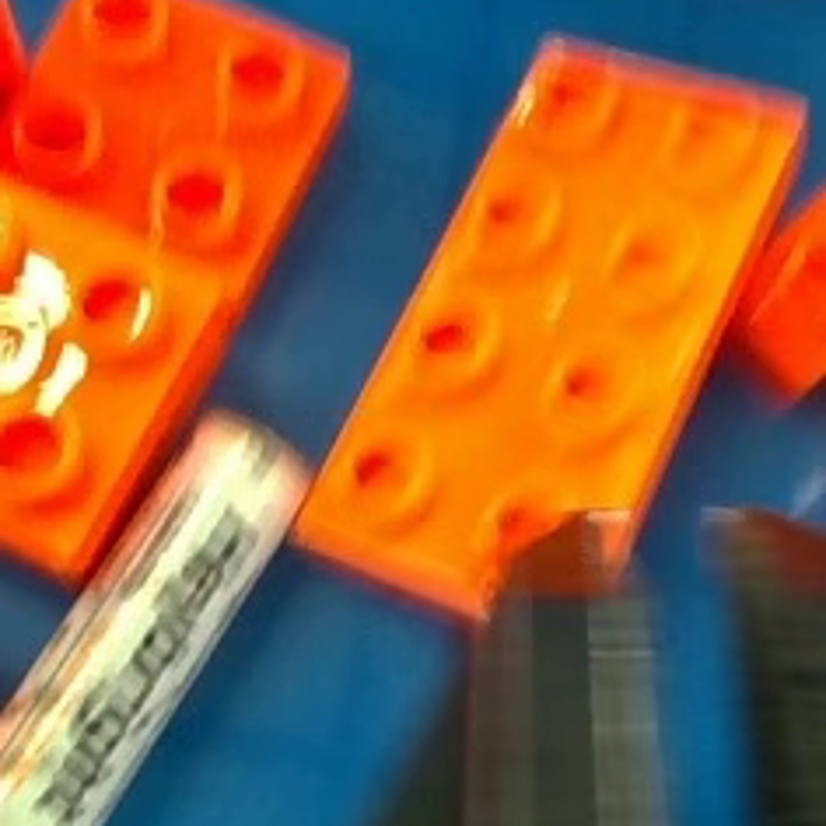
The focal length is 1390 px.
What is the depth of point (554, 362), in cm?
14.3
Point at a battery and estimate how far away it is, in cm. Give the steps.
Position in the image: (36, 796)
Edges: (67, 617), (183, 695)
Span in the image = √((183 − 67)² + (695 − 617)²) = 140 px
Physical span ≈ 1.3 cm
Depth = focal length × physical span ÷ span in the image = 1390 × 1.3 ÷ 140 = 12.9 cm
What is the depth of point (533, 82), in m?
0.15
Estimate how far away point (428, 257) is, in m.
0.16
